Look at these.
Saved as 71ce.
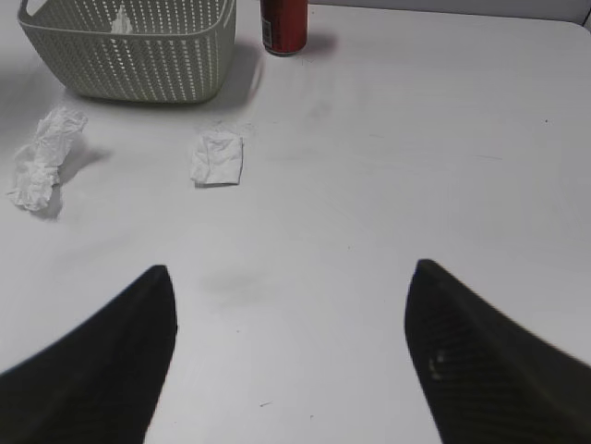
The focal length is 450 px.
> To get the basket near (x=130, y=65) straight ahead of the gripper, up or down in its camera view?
Up
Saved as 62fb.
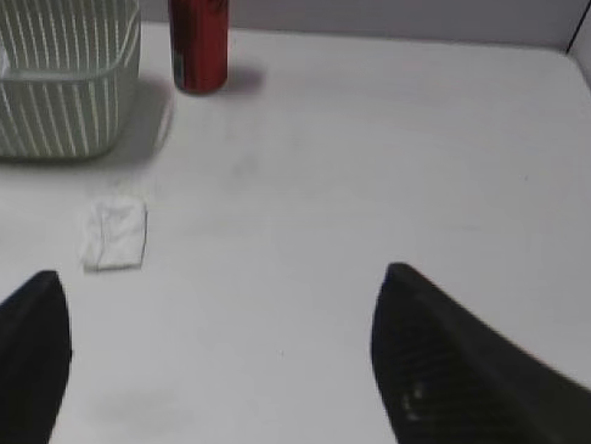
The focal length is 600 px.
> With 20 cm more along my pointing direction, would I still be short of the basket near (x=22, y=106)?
Yes
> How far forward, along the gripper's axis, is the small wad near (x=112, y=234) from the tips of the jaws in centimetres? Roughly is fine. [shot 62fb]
31 cm
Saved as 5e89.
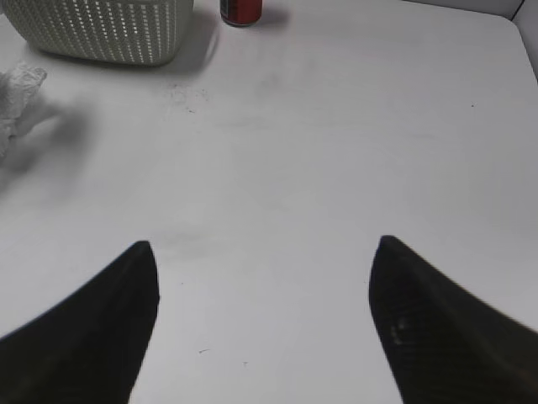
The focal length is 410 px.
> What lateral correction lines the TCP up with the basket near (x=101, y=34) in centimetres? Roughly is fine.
16 cm to the left
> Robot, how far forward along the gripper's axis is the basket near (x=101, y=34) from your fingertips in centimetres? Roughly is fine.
36 cm
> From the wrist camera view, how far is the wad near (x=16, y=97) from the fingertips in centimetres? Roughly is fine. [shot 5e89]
38 cm
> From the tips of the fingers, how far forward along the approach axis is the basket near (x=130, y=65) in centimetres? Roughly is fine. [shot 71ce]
37 cm
